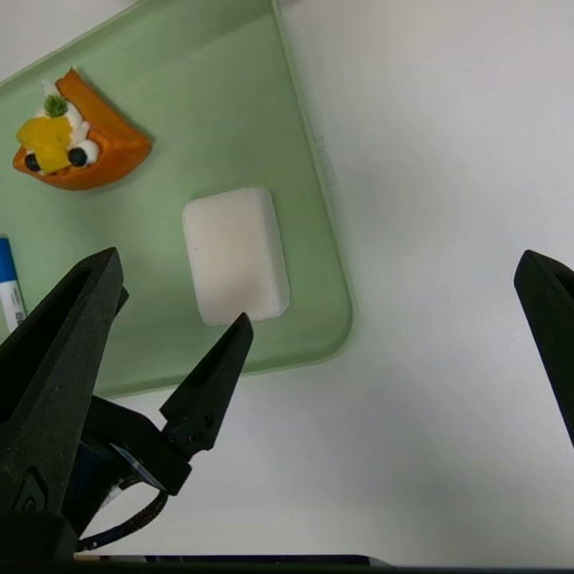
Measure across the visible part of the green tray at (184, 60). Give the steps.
True span ≈ 27.3 cm
Opposite edges: (79, 37), (166, 385)
Apparent span = √((166 - 79)² + (385 - 37)²) = 359 px
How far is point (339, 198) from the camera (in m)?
0.33
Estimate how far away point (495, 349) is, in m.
0.31
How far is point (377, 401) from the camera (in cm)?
34.0
